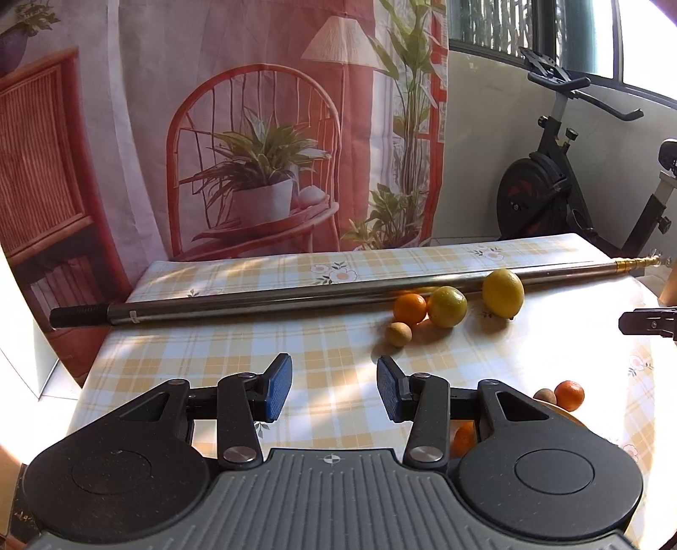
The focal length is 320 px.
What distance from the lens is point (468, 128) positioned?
1.27 m

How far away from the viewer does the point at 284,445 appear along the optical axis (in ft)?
0.77

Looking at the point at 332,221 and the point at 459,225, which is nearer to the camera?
the point at 332,221

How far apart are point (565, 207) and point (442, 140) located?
0.56 m

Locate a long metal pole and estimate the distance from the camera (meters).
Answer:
(296, 296), 0.368 meters

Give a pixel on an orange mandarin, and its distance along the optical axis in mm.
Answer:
(409, 308), 343 mm

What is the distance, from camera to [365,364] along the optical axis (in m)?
0.31

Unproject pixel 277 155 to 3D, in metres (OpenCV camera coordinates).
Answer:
(-0.112, -0.268, 0.600)

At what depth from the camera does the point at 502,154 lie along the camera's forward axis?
133.3 centimetres

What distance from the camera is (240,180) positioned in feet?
1.88

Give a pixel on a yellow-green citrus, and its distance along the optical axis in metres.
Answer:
[447, 306], 0.330 metres

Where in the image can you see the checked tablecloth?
(237,364)

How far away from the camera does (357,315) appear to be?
14.70 inches

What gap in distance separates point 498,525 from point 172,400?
0.287 feet

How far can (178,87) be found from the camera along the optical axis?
404 mm

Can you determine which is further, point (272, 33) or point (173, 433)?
point (272, 33)

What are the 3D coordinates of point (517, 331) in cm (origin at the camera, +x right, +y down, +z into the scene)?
(22.5, 5.4, 33.9)

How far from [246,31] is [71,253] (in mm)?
492

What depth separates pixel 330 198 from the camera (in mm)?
756

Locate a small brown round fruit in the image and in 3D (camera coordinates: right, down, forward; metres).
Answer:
(398, 334), at (0.067, 0.049, 0.318)

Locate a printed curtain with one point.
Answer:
(254,127)

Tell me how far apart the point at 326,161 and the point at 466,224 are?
3.573ft

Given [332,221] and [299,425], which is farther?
[332,221]
